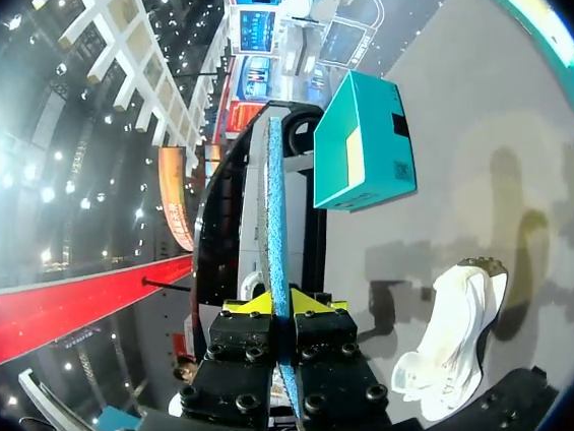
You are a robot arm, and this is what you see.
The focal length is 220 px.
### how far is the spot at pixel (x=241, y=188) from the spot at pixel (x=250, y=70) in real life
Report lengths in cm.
~640.7 cm

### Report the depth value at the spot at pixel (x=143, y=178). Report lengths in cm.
~569.1 cm

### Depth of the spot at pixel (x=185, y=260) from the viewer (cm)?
~693.0 cm

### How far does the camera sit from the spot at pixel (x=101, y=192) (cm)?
~411.5 cm

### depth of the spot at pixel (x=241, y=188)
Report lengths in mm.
~2744 mm

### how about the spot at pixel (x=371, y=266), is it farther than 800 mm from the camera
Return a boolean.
false

